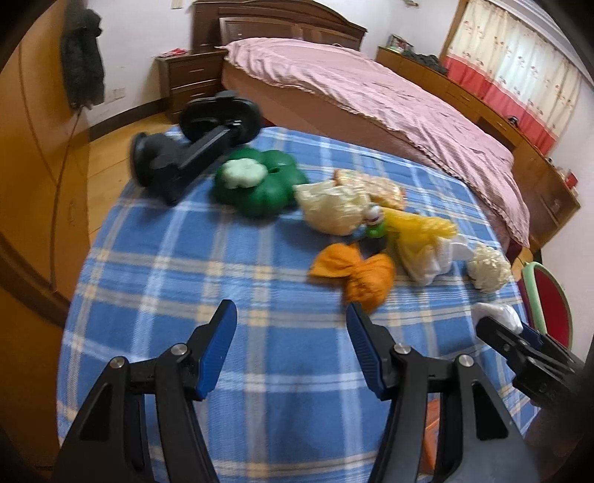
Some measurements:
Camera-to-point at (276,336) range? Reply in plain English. Along the camera's viewing axis, the point at (276,336) is 15.4 cm out.
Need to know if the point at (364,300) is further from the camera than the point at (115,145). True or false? false
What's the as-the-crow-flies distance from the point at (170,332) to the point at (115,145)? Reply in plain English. The distance from the point at (170,332) to the point at (115,145) is 168.6 cm.
